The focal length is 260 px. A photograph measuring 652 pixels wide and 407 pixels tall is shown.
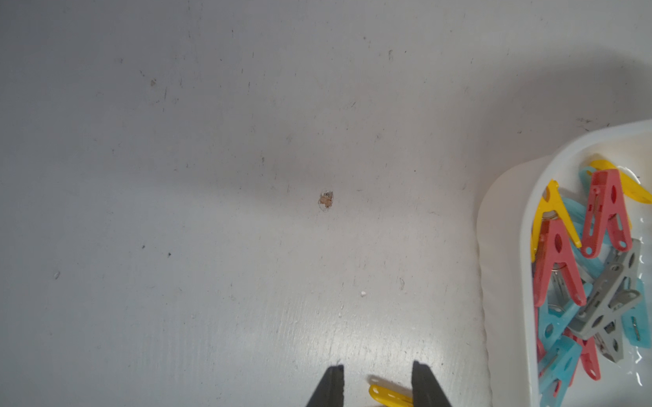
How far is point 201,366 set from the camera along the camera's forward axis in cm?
18.3

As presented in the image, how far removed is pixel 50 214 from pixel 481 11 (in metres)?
0.295

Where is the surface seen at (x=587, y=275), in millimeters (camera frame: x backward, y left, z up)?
(-180, -200, -51)

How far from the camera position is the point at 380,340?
0.186 meters

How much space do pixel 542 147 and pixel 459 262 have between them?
100mm

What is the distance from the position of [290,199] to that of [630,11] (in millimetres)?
279

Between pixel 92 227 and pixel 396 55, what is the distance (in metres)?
0.214

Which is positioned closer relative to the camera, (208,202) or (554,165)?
(554,165)

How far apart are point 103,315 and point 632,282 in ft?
1.243

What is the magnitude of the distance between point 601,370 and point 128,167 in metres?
0.381

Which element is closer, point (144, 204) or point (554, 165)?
point (554, 165)

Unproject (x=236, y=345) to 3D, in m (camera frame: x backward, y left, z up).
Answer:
(-0.183, 0.059, -0.090)

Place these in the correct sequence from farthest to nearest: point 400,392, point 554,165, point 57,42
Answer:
1. point 400,392
2. point 57,42
3. point 554,165

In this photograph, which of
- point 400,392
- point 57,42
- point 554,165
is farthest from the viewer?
point 400,392

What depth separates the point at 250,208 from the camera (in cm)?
17.6

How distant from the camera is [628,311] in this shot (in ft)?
0.595

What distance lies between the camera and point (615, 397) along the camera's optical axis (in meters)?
0.199

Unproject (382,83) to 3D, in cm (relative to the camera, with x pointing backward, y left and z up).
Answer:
(-17.3, -3.8, 7.4)

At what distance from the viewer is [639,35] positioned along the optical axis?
177 mm

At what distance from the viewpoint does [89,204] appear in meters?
0.172

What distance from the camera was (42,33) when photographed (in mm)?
164

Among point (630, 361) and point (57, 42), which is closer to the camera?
point (57, 42)

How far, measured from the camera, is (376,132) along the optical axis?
0.573ft
